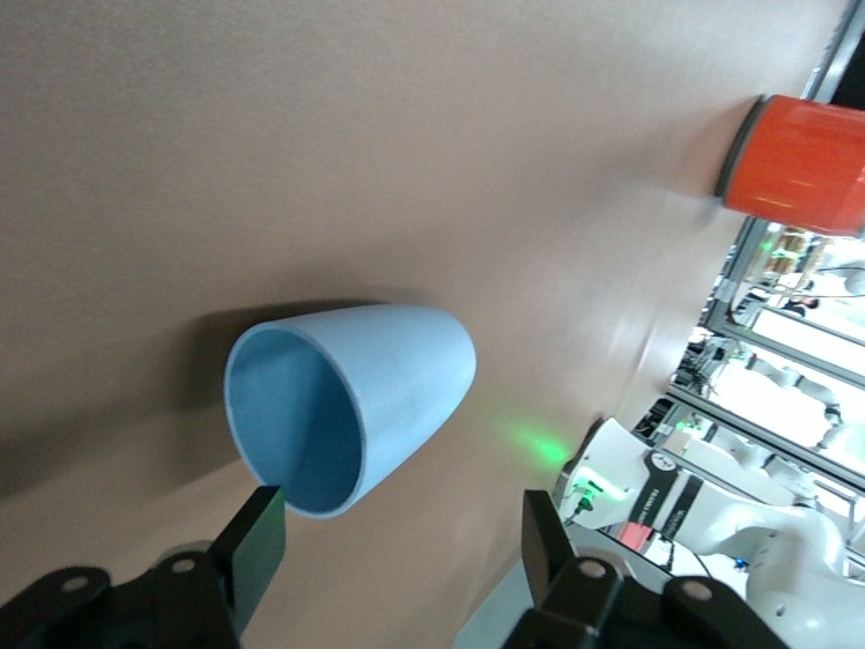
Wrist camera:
Q: What 3D move, in the hand's own frame, puts the fingertips on the cup at column 307, row 375 (centimetres)? Round it. Don't use digits.
A: left by five centimetres / up by four centimetres / forward by seven centimetres
